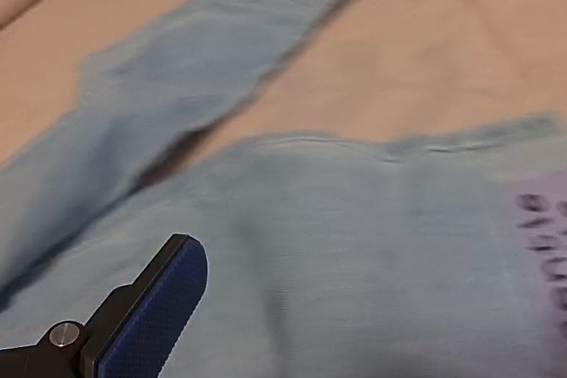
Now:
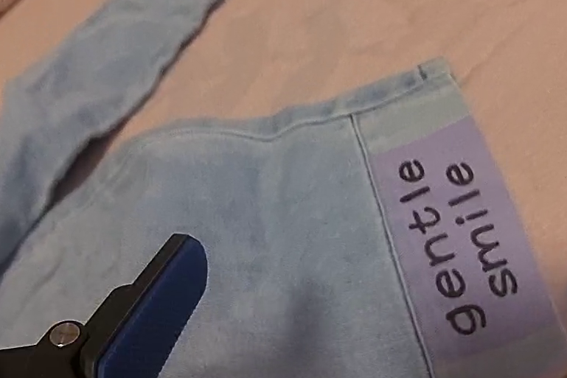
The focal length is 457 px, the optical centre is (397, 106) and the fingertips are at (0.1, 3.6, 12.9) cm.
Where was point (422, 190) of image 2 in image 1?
[540, 220]
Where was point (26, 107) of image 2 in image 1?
[112, 89]
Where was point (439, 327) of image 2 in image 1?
[556, 333]
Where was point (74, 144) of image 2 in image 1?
[171, 136]
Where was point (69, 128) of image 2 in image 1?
[165, 119]
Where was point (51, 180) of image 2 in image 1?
[139, 167]
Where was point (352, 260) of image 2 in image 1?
[473, 274]
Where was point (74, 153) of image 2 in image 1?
[170, 144]
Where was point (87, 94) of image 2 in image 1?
[182, 88]
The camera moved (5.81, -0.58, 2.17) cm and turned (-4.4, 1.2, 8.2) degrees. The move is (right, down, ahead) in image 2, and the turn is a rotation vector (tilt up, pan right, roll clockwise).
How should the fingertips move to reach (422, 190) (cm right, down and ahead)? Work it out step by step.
In image 1: (540, 220)
Lens distortion: too large to triangulate
Depth ≈ 18.4 cm
Right of the camera = (x − centre x) × depth ÷ focal length = (422 − 397) × 18.4 ÷ 457 = 1.0 cm
Down from the camera = (y − centre y) × depth ÷ focal length = (190 − 106) × 18.4 ÷ 457 = 3.4 cm
Offset = (right, down, depth) − fingertips = (1.0, 3.4, 18.4) − (0.1, 3.6, 12.9) = (0.9, -0.2, 5.5) cm
Between the fingers? no
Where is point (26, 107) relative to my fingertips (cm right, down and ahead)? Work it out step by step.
In image 1: (112, 89)
Lens distortion: too large to triangulate
Depth ≈ 22.2 cm
Right of the camera ≈ -23.9 cm
Down from the camera ≈ 0.1 cm
Offset = (right, down, depth) − fingertips = (-23.9, 0.1, 22.2) − (0.1, 3.6, 12.9) = (-24.0, -3.5, 9.3) cm
Between the fingers? no
